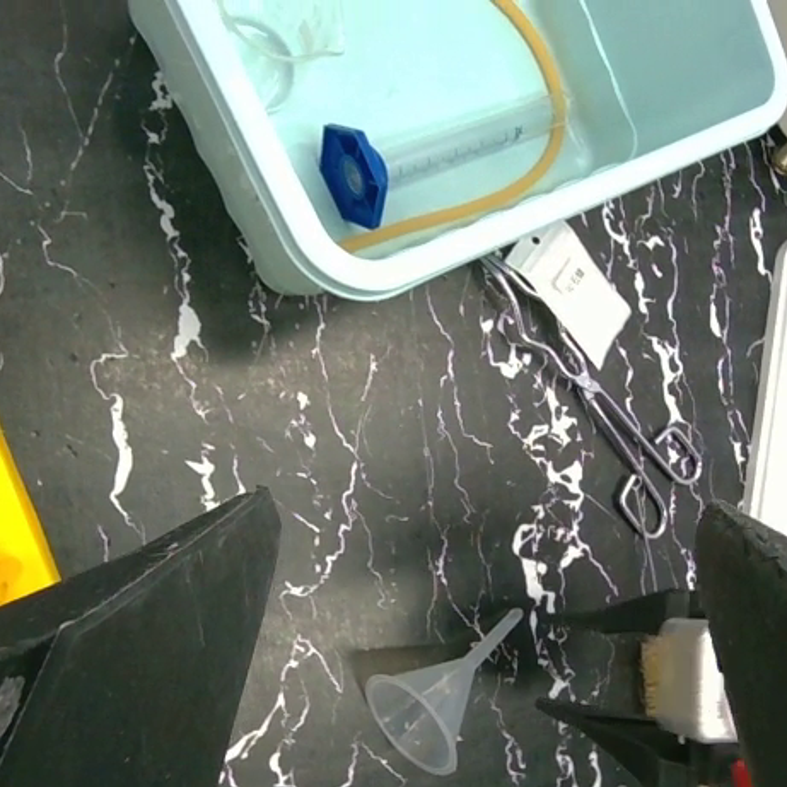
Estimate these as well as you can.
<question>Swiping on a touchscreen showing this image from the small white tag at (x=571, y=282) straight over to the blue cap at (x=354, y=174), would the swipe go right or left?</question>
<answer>left</answer>
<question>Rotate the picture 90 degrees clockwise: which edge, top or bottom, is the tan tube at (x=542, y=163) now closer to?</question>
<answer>bottom</answer>
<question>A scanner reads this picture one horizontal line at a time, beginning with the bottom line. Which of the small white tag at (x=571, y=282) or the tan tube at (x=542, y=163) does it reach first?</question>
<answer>the small white tag</answer>
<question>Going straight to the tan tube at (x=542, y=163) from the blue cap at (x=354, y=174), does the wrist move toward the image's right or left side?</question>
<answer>right</answer>
